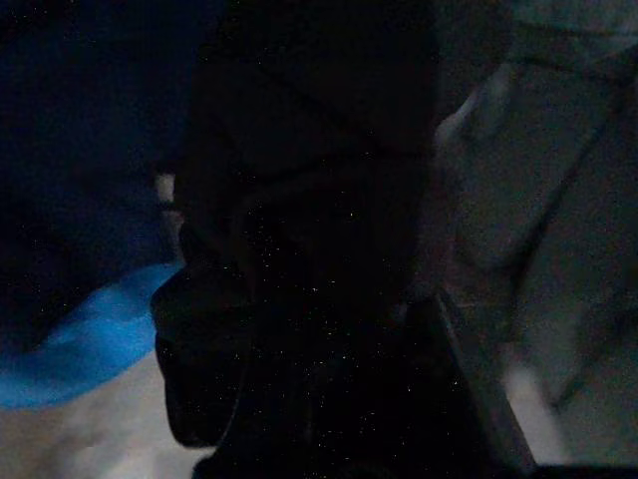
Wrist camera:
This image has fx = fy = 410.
Need to know the nearer one: the spot at (553, 85) or the spot at (401, 323). Answer in a sentence. -> The nearer one is the spot at (401, 323).
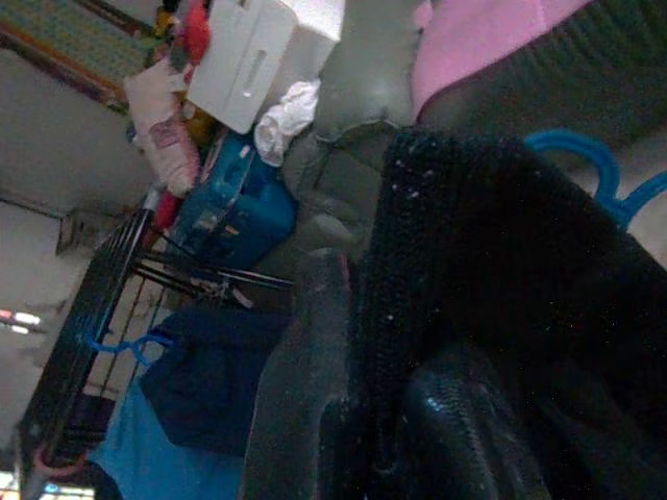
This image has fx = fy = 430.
Need to know the nearer one: the spot at (91, 361) or the spot at (529, 207). Answer in a sentence. -> The nearer one is the spot at (529, 207).
